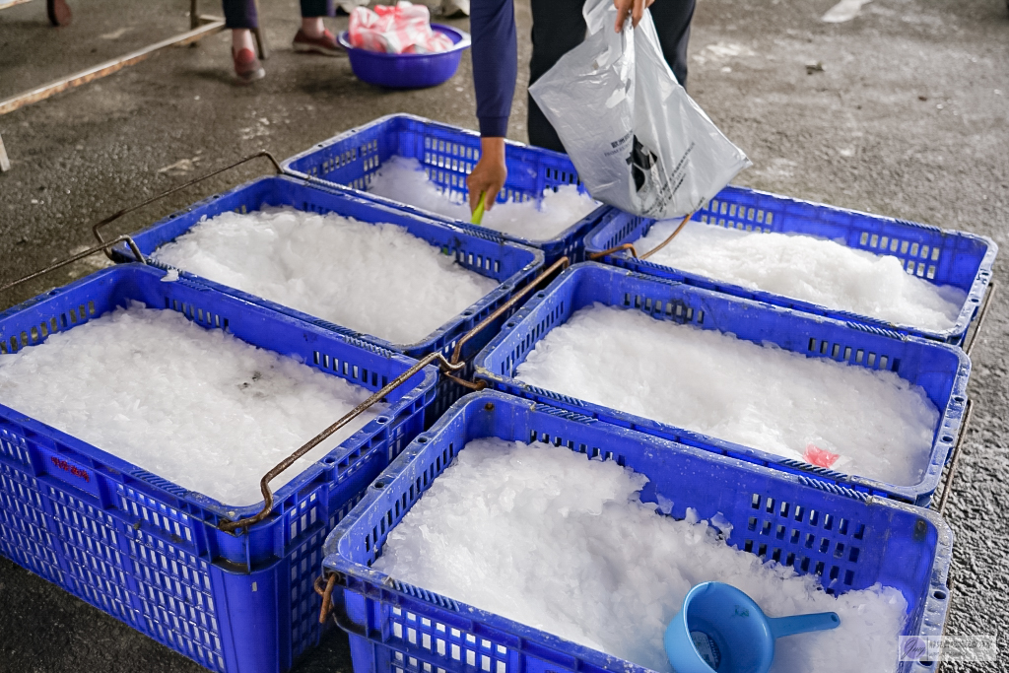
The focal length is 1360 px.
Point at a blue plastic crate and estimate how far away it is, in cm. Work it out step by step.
Position in the image: (748, 327)
Edge pixels: (513, 319), (966, 400)
Span in the image = sqrt((966 - 513)**2 + (400 - 319)**2) = 460 px
Real span ~ 64.0 cm
Depth = focal length * real span / span in the image = 1360 * 64.0 / 460 = 189.2 cm
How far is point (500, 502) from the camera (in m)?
1.647
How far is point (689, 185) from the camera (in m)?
2.122
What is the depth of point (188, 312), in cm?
200.1
